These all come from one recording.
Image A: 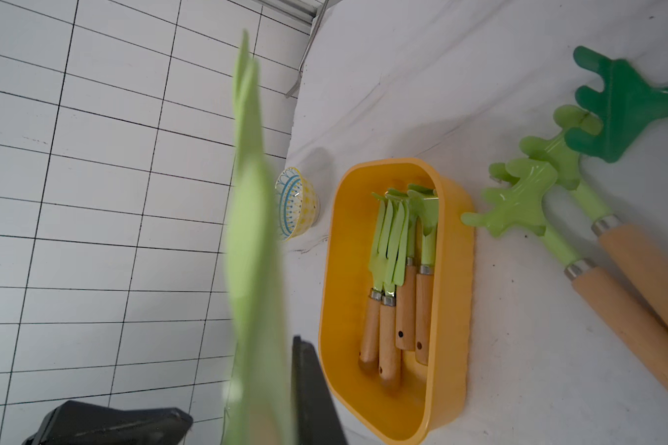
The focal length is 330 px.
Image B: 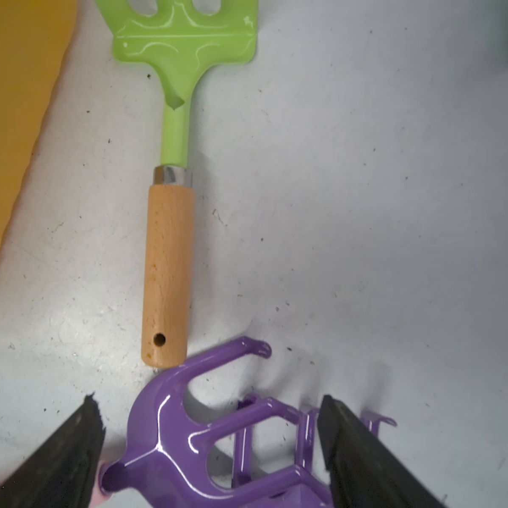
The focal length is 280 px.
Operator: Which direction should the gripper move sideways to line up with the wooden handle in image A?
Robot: right
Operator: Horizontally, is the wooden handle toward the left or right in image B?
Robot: left
